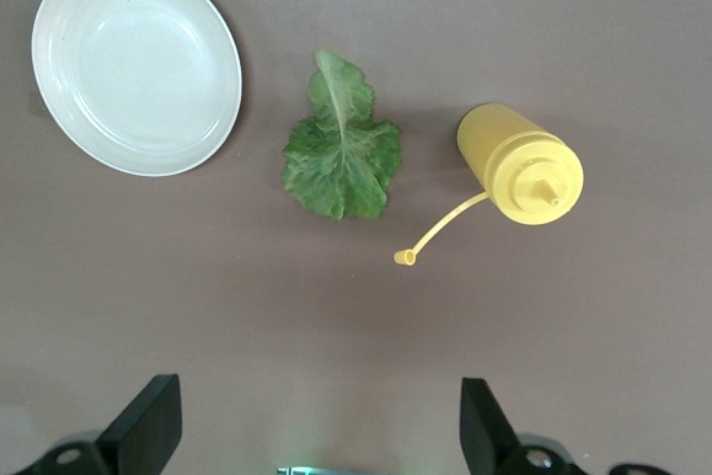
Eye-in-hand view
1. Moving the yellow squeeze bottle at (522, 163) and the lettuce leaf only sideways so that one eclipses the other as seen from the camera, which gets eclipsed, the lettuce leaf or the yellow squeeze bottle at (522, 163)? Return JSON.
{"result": "the lettuce leaf"}
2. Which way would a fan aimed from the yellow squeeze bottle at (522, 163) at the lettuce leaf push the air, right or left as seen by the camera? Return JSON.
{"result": "left"}
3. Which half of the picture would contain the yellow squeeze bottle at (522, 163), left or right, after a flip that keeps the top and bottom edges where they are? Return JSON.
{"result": "left"}
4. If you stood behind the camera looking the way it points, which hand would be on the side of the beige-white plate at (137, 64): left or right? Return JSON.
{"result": "left"}
